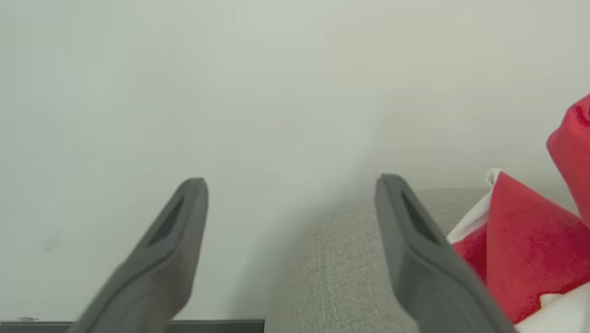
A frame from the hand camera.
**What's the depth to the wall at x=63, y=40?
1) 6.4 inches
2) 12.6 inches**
2) 12.6 inches

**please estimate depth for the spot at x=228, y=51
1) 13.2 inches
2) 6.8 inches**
1) 13.2 inches

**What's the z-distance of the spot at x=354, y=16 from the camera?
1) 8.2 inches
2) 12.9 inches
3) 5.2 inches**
2) 12.9 inches

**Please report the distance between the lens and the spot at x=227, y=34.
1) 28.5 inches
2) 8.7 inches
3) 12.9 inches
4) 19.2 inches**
3) 12.9 inches

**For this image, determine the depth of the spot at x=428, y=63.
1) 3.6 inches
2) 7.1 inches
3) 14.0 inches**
3) 14.0 inches

